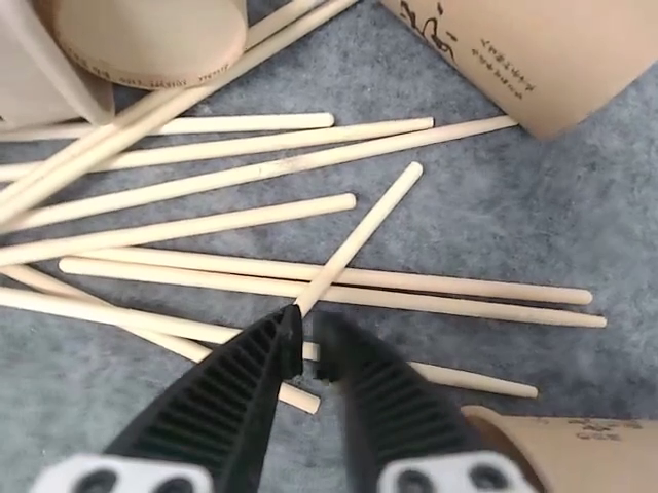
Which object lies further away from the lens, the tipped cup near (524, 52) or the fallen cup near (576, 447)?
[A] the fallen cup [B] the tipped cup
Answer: B
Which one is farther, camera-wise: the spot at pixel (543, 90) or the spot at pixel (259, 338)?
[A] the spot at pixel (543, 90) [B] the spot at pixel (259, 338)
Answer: A
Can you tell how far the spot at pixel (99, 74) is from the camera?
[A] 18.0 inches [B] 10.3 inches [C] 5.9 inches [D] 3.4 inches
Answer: C
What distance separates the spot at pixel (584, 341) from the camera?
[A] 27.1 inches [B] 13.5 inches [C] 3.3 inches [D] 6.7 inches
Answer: D
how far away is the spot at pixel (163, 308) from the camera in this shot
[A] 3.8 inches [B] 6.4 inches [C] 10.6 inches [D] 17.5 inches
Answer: B
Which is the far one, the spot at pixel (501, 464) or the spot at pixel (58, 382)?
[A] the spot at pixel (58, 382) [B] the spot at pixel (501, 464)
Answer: A
